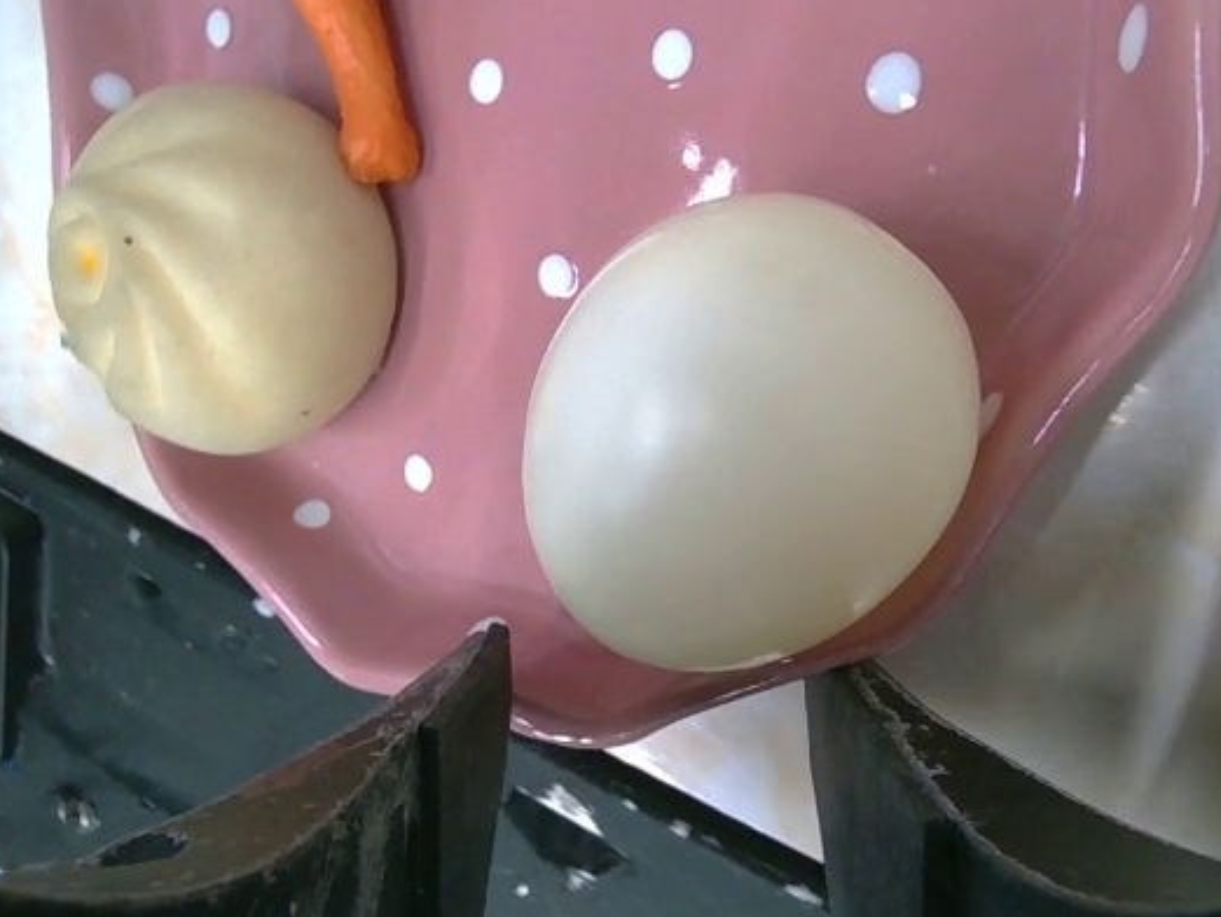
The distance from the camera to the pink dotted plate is twelve centimetres.
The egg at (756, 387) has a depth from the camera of ten centimetres.
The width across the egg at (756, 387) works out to five centimetres.
